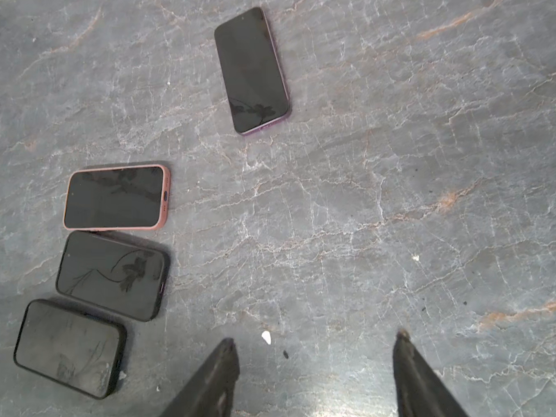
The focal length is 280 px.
(1) If a tool sweeps the purple-edged phone near x=251, y=71 rightward in the camera image, does the purple-edged phone near x=251, y=71 get closer to the pink-cased phone near x=116, y=197?
Solution: no
(2) Which way should the camera turn, right or left, for the pink-cased phone near x=116, y=197 to leave the frame before whatever is at the centre of the current view does?
Solution: right
